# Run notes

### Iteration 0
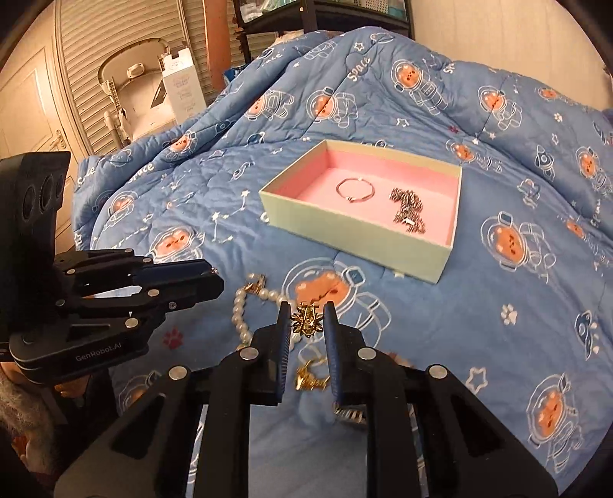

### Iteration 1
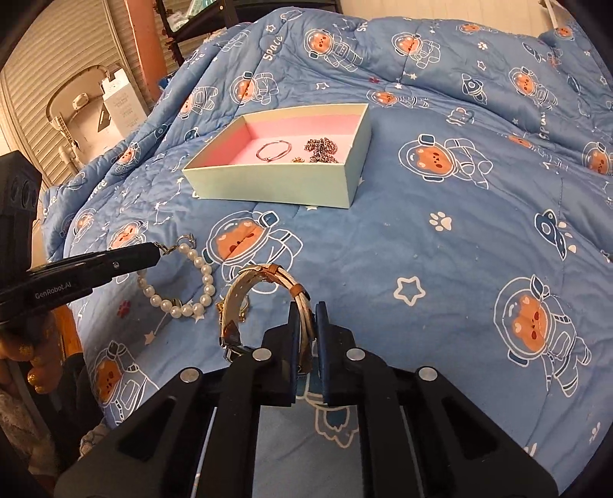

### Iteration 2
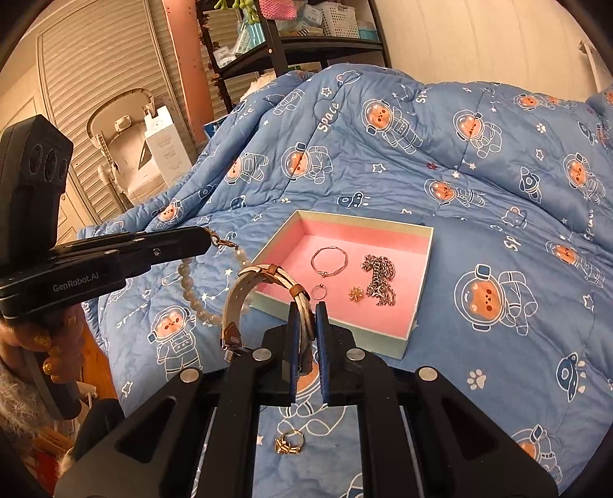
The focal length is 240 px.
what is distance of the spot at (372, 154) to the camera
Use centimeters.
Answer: 44.4 centimetres
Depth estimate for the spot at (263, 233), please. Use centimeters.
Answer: 40.9 centimetres
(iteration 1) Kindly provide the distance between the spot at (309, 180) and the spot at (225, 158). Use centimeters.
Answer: 18.0 centimetres
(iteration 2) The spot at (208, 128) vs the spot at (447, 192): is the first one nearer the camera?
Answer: No
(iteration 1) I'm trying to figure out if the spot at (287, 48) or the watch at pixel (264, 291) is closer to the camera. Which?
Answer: The watch at pixel (264, 291)
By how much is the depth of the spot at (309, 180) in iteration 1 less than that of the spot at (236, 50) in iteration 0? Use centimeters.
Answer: 67.8 centimetres
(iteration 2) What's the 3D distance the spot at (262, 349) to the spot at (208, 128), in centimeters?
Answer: 78.4 centimetres
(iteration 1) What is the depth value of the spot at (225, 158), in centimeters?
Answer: 31.3 centimetres
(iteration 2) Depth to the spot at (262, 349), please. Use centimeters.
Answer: 8.0 centimetres
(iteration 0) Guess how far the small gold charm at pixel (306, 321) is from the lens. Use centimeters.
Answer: 11.7 centimetres
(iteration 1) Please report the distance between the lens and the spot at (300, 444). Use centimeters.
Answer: 9.5 centimetres
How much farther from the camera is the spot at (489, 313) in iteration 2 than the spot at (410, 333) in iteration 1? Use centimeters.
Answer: 6.5 centimetres
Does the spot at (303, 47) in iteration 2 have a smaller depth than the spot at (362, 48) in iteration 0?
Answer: No
